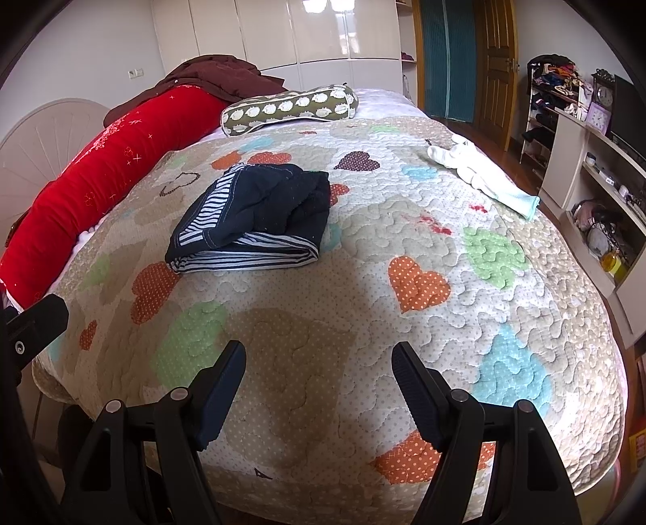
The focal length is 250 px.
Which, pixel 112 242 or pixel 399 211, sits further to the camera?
pixel 112 242

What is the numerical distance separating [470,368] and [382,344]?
0.227 ft

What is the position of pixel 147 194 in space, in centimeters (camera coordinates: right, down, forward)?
(-39.7, -19.3, 44.9)

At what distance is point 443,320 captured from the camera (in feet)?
0.569

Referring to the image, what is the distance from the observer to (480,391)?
13.3 centimetres

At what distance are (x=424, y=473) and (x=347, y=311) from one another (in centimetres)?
13.5

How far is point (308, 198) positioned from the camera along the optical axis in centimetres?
25.0

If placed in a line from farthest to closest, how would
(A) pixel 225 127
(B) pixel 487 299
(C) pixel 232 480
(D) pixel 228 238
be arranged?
(A) pixel 225 127, (D) pixel 228 238, (B) pixel 487 299, (C) pixel 232 480

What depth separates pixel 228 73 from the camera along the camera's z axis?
0.658m

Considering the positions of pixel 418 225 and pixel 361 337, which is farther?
pixel 418 225

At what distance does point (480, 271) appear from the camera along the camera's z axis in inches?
7.73

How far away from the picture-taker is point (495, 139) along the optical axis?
5.659 ft

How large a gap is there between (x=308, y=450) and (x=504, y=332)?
0.173m

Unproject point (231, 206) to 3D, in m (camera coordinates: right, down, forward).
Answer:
(-0.093, -0.076, 0.244)

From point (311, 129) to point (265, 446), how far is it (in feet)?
2.056

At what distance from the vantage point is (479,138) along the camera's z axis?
6.070ft

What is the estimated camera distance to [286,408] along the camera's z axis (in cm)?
15.0
